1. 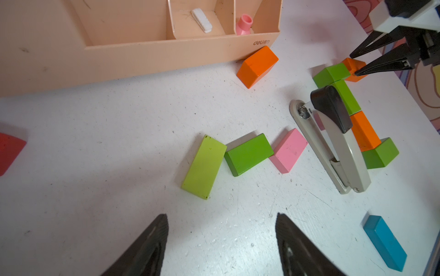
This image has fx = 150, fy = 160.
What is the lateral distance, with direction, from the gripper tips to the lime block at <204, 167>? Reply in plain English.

Estimate: 17 mm left.

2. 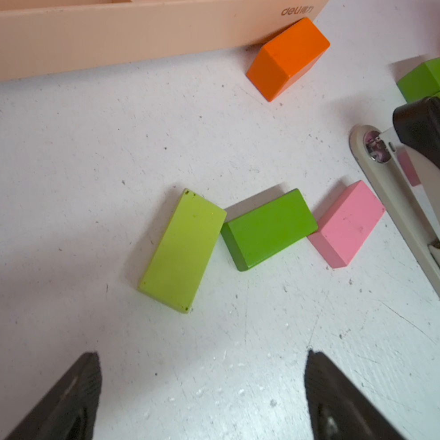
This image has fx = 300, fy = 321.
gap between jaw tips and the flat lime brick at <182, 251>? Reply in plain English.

roughly 74 mm

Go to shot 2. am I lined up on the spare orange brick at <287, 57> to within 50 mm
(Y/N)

N

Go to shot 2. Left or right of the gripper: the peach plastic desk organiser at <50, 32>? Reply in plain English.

Left, no doubt.

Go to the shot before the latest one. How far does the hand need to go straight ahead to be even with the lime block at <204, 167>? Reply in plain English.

About 71 mm along the axis.

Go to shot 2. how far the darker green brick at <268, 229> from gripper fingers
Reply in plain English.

Distance is 104 mm.

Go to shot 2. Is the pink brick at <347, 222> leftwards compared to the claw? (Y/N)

N

